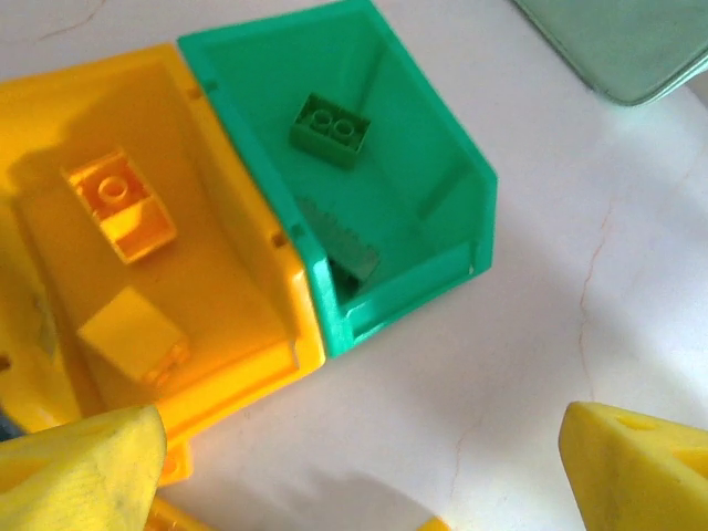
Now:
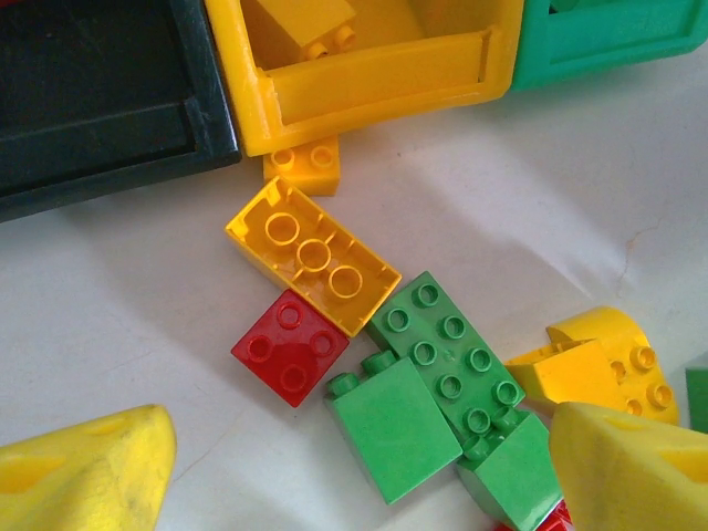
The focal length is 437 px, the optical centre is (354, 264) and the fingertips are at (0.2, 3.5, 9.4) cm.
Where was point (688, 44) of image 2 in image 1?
[476, 272]
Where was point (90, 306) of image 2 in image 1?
out of view
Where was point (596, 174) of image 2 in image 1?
[425, 385]
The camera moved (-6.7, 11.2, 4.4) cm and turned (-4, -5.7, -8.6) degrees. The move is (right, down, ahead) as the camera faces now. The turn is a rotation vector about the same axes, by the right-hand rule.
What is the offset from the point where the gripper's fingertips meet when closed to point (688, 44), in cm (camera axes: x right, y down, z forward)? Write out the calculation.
In image 1: (476, 272)
Lens distortion: small
Without the rotation = (476, 272) rotated by (4, 5.7, 8.6) degrees = (524, 263)
Parallax in y = 263 - 44 = 219 px
Pixels from centre = 263 - 264 = -1 px
Depth = (focal length · move down - pixels from centre · move ahead) / parallax = (437 · 11.2 - (-1) · 4.4) / 219 = (4894.4 - (-4.4)) / 219 = 4898.8 / 219 = 22.4 cm
Right of the camera ≈ 17.4 cm
Down from the camera ≈ -11.5 cm
Offset = (right, down, depth) - fingertips = (17.4, -11.5, 22.4) - (0.2, 3.5, 9.4) = (17.2, -15.0, 13.0) cm
Between the fingers? no
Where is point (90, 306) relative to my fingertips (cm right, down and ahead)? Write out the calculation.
In image 1: out of view, so can't triangulate
Depth by eye ≈ 16.9 cm
Right of the camera ≈ -10.4 cm
Down from the camera ≈ 1.7 cm
Offset = (right, down, depth) - fingertips = (-10.4, 1.7, 16.9) - (0.2, 3.5, 9.4) = (-10.6, -1.8, 7.5) cm
Between the fingers? no
